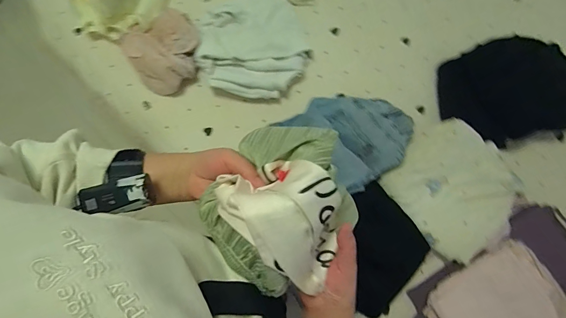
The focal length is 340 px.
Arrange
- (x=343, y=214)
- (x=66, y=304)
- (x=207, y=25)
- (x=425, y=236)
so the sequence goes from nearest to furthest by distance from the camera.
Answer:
1. (x=66, y=304)
2. (x=343, y=214)
3. (x=425, y=236)
4. (x=207, y=25)

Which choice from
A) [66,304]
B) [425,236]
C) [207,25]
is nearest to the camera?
[66,304]

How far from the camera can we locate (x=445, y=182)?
78.6cm

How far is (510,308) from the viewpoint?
27.70 inches

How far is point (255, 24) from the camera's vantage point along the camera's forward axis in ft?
2.685

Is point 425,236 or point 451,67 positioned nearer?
point 425,236

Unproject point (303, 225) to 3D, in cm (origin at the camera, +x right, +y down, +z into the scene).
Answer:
(1.9, 6.2, 31.6)

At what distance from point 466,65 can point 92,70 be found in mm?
953

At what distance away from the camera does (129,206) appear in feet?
1.131

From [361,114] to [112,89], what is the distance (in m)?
0.619

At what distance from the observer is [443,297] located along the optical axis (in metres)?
0.721

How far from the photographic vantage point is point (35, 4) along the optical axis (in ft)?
3.012

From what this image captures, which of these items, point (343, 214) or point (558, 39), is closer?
point (343, 214)

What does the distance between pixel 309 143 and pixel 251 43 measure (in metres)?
0.513

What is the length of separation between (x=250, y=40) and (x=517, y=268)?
76.8 cm

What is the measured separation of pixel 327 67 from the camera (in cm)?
87.8

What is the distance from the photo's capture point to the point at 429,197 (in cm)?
78.4

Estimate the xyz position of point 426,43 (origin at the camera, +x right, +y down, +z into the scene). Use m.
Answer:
(0.374, -0.302, 0.888)

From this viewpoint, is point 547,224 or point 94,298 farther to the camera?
point 547,224

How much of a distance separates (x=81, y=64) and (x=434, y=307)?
103.4 centimetres

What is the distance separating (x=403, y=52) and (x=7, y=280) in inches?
35.56

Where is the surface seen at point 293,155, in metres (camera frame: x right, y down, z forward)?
(0.011, -0.004, 0.366)

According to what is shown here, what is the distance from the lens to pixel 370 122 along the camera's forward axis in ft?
2.583
